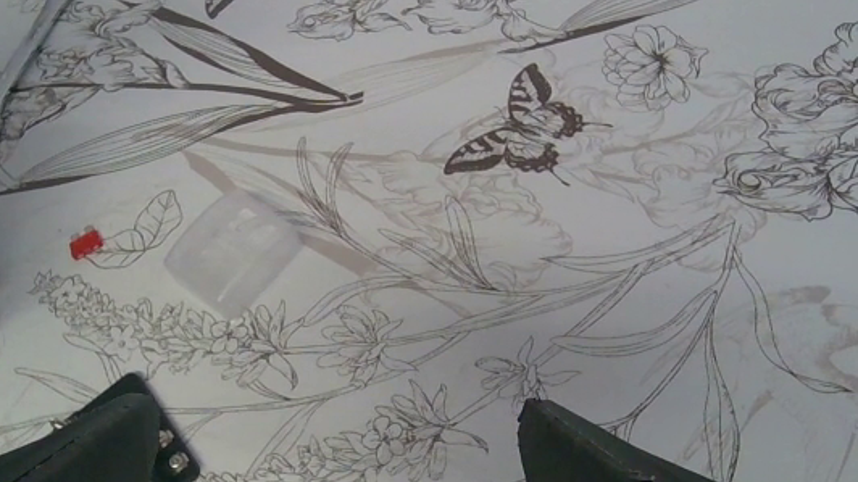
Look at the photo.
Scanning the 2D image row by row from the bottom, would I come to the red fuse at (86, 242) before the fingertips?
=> No
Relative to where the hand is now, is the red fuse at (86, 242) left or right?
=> Left
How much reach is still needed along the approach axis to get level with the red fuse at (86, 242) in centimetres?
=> 20.1 cm
